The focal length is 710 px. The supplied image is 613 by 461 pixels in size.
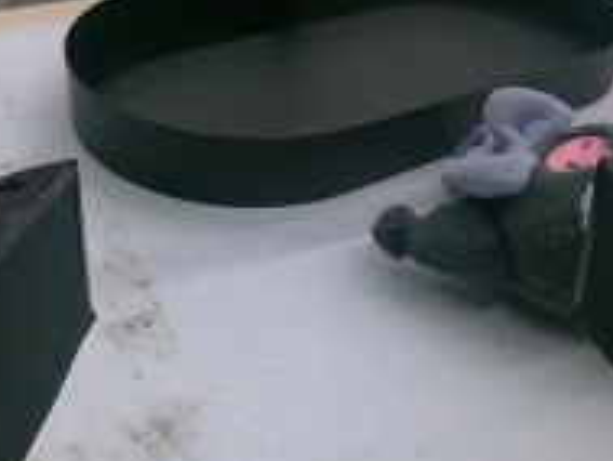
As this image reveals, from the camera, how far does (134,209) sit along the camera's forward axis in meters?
0.253

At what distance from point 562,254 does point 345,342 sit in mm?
67

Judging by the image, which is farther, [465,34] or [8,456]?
[465,34]

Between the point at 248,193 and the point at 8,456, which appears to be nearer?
the point at 8,456

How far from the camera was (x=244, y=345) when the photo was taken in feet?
0.686

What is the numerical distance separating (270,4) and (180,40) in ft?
0.192

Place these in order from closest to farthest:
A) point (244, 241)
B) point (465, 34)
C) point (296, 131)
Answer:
1. point (244, 241)
2. point (296, 131)
3. point (465, 34)

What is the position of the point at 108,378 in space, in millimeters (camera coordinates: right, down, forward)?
(-55, 41, 196)

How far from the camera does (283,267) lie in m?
0.236

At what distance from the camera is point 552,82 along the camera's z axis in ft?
1.025

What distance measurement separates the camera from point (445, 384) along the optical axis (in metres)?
0.205

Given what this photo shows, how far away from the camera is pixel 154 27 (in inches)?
13.58

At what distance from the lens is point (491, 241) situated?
21.7cm

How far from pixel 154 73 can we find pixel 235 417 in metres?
0.196

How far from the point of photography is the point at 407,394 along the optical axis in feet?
0.659

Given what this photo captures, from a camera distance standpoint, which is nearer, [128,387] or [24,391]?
[24,391]

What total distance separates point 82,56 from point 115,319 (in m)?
0.148

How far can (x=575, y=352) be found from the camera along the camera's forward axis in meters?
0.219

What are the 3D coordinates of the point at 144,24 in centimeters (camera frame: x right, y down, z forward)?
(-8.0, -10.2, 34.0)

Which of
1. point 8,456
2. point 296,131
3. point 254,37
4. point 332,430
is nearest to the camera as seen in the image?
point 8,456

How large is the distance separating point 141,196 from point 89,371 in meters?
0.082

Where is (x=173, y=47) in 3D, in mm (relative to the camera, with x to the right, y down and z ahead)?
(-68, -93, 352)
